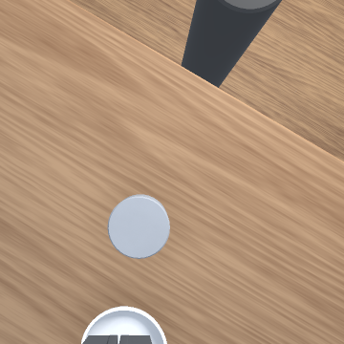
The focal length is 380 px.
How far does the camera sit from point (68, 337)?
394 mm

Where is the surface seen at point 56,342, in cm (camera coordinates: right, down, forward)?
(-12.1, 18.0, 39.4)

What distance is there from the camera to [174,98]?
1.317 feet

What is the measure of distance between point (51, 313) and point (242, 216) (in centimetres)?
22.4

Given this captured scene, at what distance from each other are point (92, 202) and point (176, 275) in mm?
117

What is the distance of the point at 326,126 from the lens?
3.955 feet

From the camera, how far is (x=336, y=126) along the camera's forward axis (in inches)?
47.51

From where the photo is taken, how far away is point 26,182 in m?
0.394

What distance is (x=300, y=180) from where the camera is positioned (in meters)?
0.406

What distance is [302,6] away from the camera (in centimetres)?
120.5

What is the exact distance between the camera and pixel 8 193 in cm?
39.3

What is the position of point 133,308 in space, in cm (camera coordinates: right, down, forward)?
(-3.8, 13.3, 36.8)

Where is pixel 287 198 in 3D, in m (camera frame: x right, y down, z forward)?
(0.121, 0.027, 0.406)

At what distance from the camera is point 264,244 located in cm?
40.4

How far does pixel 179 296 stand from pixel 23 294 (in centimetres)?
16.5
